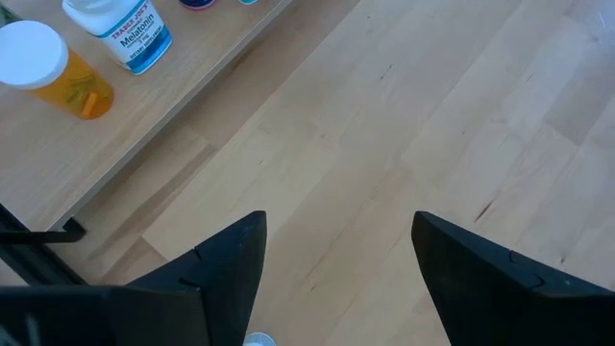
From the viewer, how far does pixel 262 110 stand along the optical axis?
314 mm

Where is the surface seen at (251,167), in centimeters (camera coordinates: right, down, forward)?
(-5.7, -0.8, 30.3)

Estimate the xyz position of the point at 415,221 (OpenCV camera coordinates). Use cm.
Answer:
(3.6, 1.6, 10.6)

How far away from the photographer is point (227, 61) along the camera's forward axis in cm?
28.0

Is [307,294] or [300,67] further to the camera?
[300,67]

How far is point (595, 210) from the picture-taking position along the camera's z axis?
31.6 cm

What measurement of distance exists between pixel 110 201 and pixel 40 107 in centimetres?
9.4

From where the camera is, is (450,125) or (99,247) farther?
(450,125)

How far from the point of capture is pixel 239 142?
12.08 inches

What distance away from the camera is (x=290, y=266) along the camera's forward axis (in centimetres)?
28.9

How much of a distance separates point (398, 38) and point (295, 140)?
0.534 ft

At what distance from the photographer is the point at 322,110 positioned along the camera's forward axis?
1.045ft

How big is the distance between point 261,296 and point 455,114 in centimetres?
26.7

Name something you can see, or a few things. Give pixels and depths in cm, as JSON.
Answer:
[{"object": "blue label", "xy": [125, 35], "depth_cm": 21.9}, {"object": "white cap", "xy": [48, 71], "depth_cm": 19.0}]

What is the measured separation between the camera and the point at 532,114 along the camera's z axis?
1.089 ft

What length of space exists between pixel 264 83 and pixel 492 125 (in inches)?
9.59

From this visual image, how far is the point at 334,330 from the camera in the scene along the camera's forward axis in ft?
0.923
